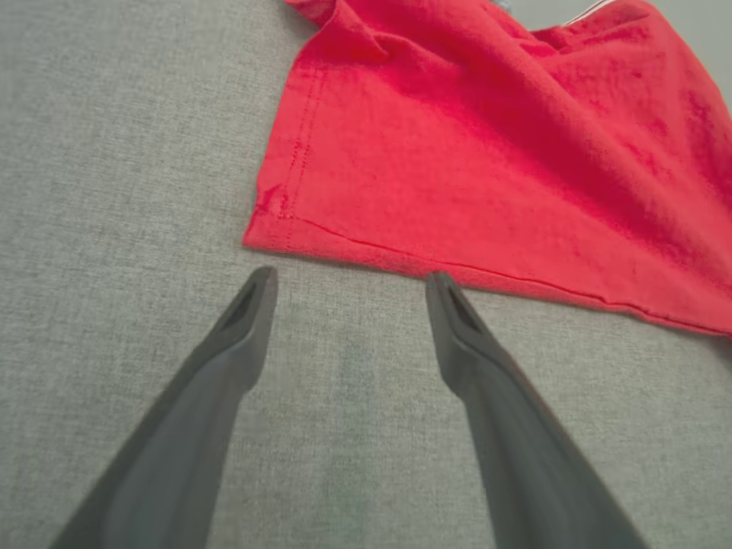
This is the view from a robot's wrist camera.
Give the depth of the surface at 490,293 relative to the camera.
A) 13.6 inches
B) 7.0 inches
B
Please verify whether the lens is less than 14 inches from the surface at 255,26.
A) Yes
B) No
A
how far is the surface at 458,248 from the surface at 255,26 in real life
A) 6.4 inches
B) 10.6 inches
A
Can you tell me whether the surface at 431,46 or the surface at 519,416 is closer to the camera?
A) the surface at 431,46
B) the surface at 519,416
B
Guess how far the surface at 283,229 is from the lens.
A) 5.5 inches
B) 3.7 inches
A
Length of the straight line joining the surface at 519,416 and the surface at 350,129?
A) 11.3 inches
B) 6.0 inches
B
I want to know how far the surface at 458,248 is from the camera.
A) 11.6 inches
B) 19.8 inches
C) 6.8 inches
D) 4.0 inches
C
